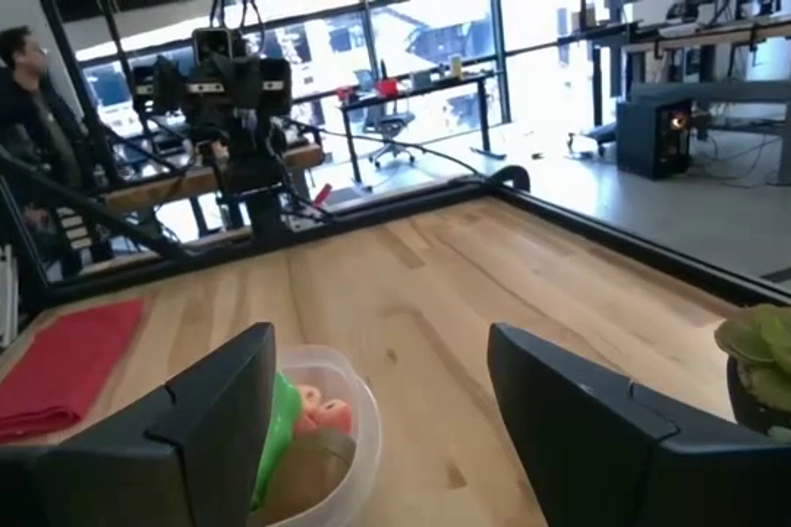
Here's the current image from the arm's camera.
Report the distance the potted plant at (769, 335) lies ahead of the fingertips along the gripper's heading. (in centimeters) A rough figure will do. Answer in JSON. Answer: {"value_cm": 11}
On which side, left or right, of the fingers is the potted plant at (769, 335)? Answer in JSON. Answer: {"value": "right"}
